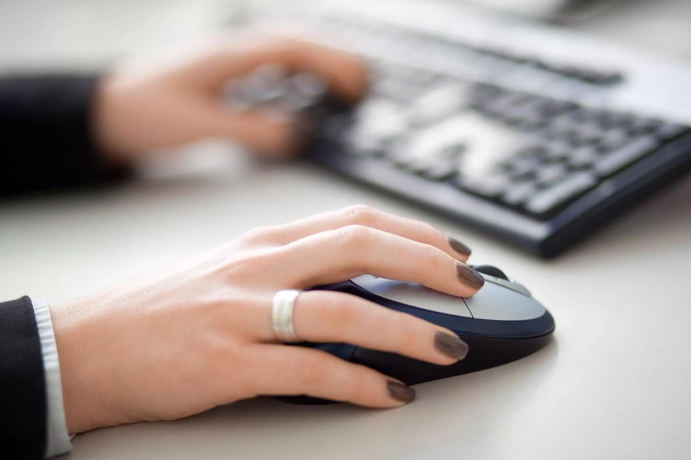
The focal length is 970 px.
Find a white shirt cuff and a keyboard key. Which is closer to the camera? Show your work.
White shirt cuff: pixel (52, 383), depth ≈ 37.8 cm
Keyboard key: pixel (560, 192), depth ≈ 45.2 cm
Depths: 37.8 < 45.2
Closer to the camera: white shirt cuff
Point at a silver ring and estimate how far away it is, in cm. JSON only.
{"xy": [284, 315], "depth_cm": 38.0}
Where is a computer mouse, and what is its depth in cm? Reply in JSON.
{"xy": [467, 317], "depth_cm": 37.9}
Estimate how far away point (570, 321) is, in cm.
40.4
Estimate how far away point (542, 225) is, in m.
0.448
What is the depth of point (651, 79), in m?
0.536
